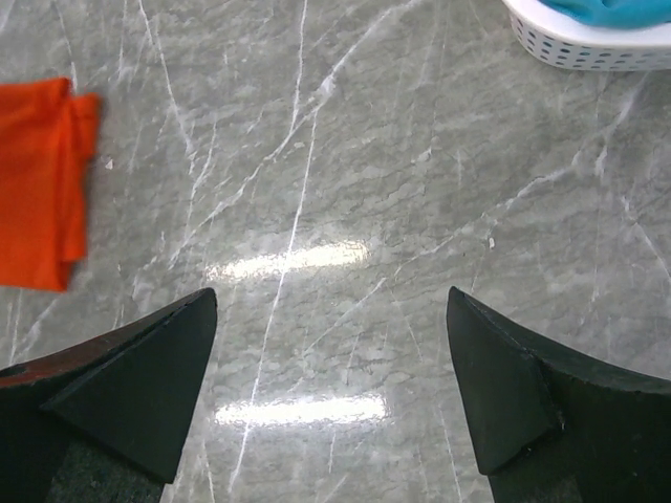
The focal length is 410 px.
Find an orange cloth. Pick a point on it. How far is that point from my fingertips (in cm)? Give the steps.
Where the fingertips would meet: pixel (328, 300), depth ~ 14.9 cm
Orange cloth: pixel (47, 125), depth ~ 41.5 cm
Ahead = object depth - fingertip depth = 41.5 - 14.9 = 26.6 cm
Right of the fingertips ~ -29.5 cm
Down from the fingertips ~ -14.5 cm
Total distance = sqrt(ahead**2 + right**2 + down**2) = sqrt(26.6**2 + (-29.5)**2 + (-14.5)**2) = 42.3 cm
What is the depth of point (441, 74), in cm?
32.0
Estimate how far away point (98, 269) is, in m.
0.402
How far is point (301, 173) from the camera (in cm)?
34.8
